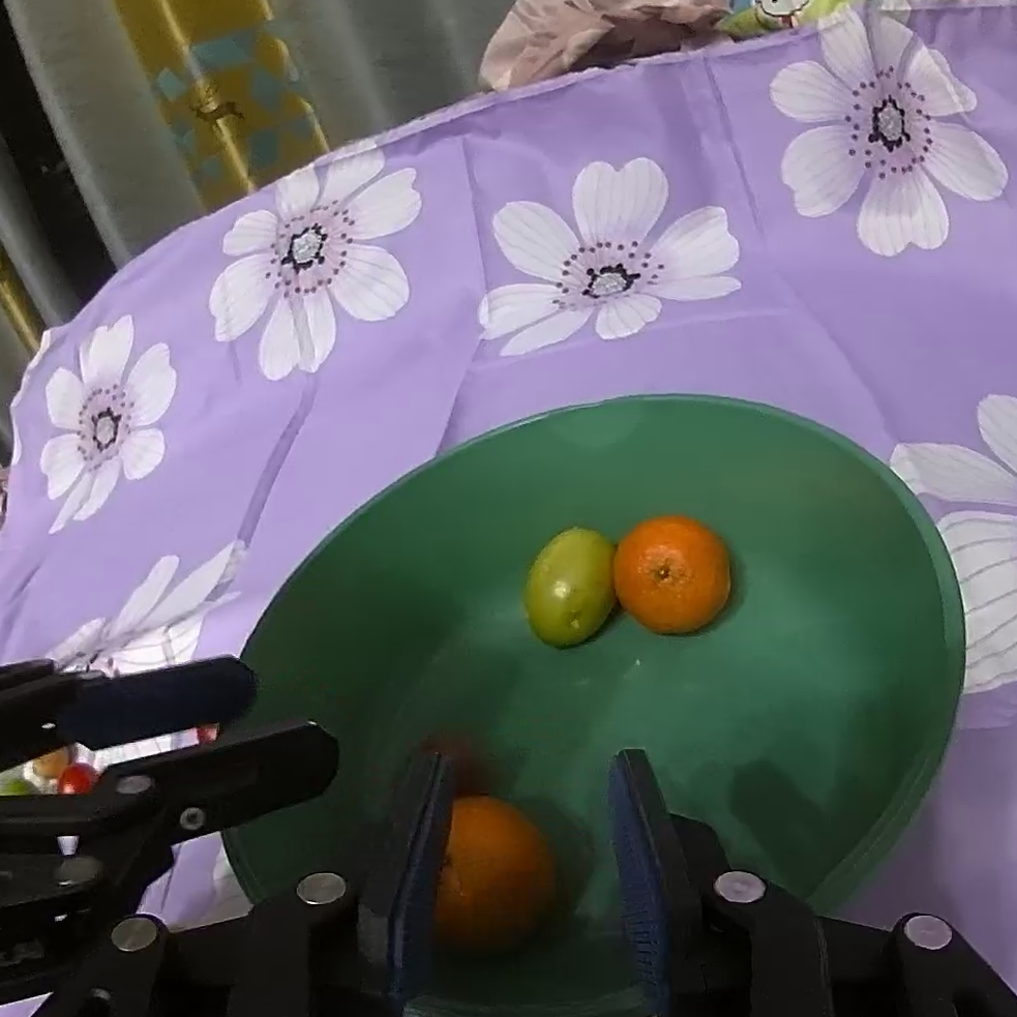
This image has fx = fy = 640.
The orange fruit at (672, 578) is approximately 4 cm in width.
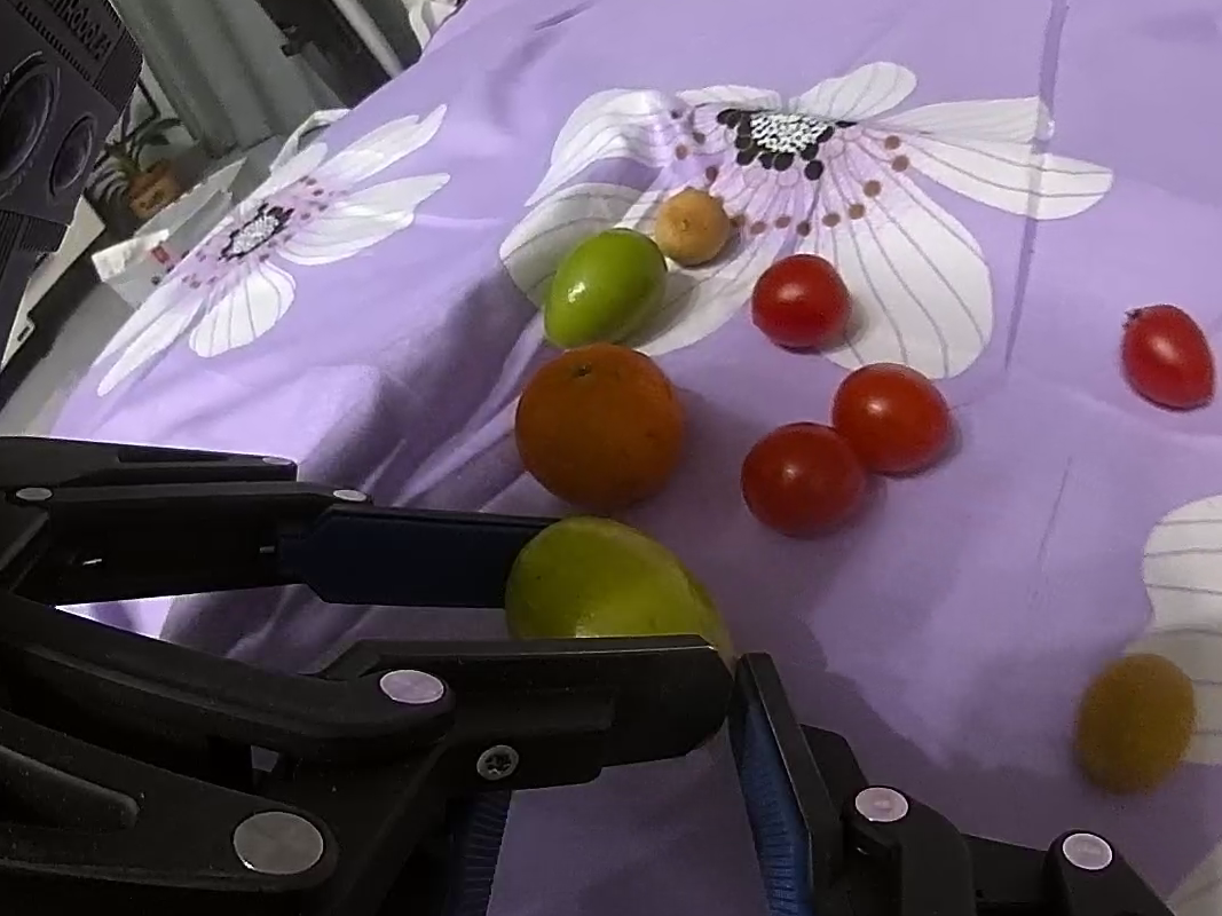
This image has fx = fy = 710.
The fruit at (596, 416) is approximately 4 cm in width.
